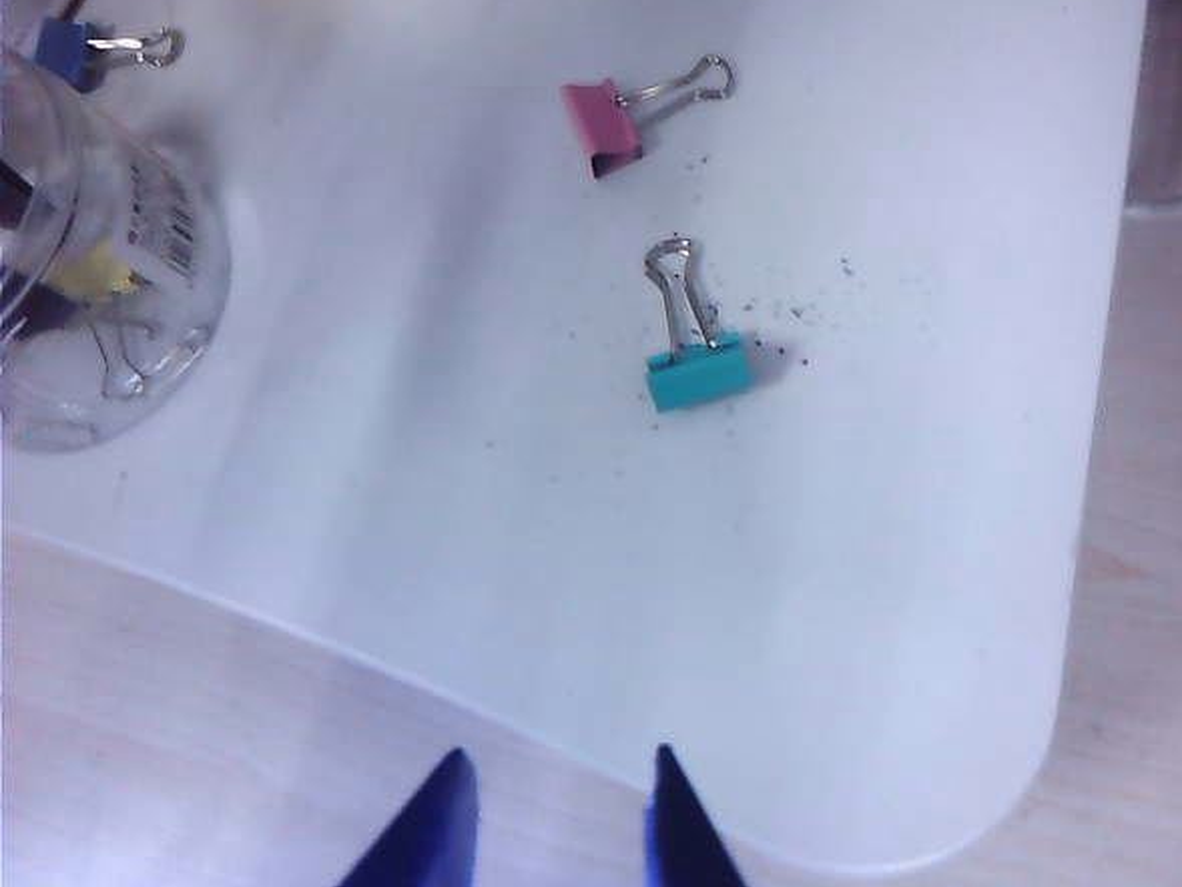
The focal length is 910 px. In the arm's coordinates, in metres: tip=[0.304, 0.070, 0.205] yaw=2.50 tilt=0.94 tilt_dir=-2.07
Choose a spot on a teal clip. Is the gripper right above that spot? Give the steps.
Teal clip: at (697, 370)
Spot straight below the gripper: (724, 763)
Offset right in the image ≈ -0.005 m
Offset up in the image ≈ 0.091 m
Image right, in the arm's axes = (cos(yaw), sin(yaw)) = (cos(2.50), sin(2.50)) = (-0.801, 0.598)
Image up, in the arm's axes = (-sin(yaw), cos(yaw)) = (-0.598, -0.801)
Move = offset right × image right + offset up × image up = -0.005 × (-0.801, 0.598) + 0.091 × (-0.598, -0.801) = (-0.050, -0.076) m
Goal = tip + move = (0.304, 0.070) + (-0.050, -0.076) = (0.254, -0.006) m
Length of the move = √((-0.050)² + (-0.076)²) = 0.091 m
Lined up (within 0.02 m)? 0.091 ≥ 0.02, so no
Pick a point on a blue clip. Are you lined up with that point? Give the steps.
Blue clip: at (79, 49)
Spot straight below the gripper: (724, 763)
Offset right in the image ≈ -0.217 m
Offset up in the image ≈ 0.221 m
Image right, in the arm's axes = (cos(yaw), sin(yaw)) = (cos(2.50), sin(2.50)) = (-0.801, 0.598)
Image up, in the arm's axes = (-sin(yaw), cos(yaw)) = (-0.598, -0.801)
Move = offset right × image right + offset up × image up = -0.217 × (-0.801, 0.598) + 0.221 × (-0.598, -0.801) = (0.042, -0.307) m
Goal = tip + move = (0.304, 0.070) + (0.042, -0.307) = (0.346, -0.237) m
Length of the move = √(0.042² + (-0.307)²) = 0.310 m
Lined up (within 0.02 m)? 0.310 ≥ 0.02, so no
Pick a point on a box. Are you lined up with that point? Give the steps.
Box: at (91, 269)
Spot straight below the gripper: (724, 763)
Offset right in the image ≈ -0.169 m
Offset up in the image ≈ 0.122 m
Image right, in the arm's axes = (cos(yaw), sin(yaw)) = (cos(2.50), sin(2.50)) = (-0.801, 0.598)
Image up, in the arm's axes = (-sin(yaw), cos(yaw)) = (-0.598, -0.801)
Move = offset right × image right + offset up × image up = -0.169 × (-0.801, 0.598) + 0.122 × (-0.598, -0.801) = (0.062, -0.199) m
Goal = tip + move = (0.304, 0.070) + (0.062, -0.199) = (0.366, -0.129) m
Length of the move = √(0.062² + (-0.199)²) = 0.208 m
Lined up (within 0.02 m)? 0.208 ≥ 0.02, so no
